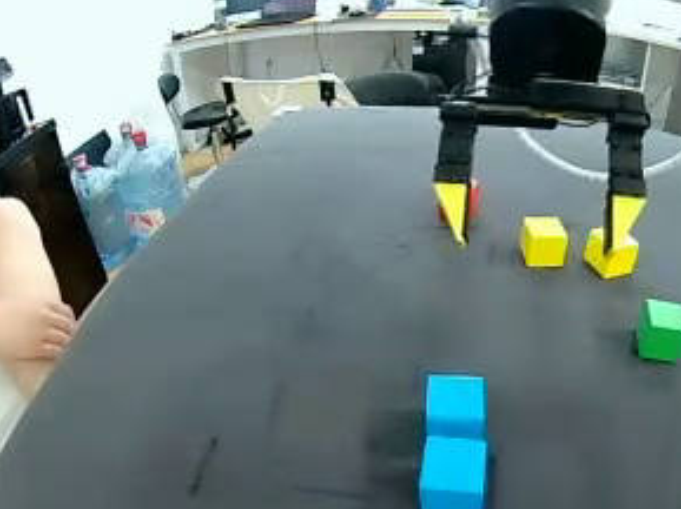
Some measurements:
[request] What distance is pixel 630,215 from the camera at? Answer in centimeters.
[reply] Approximately 25.4 centimeters.
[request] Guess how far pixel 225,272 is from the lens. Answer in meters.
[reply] Approximately 0.429 meters.
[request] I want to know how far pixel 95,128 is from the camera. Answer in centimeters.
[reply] Approximately 219.5 centimeters.
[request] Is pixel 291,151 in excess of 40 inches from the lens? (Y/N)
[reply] N.
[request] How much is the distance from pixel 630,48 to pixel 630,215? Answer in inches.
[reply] Approximately 110.1 inches.
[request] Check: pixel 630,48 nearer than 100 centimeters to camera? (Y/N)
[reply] N.
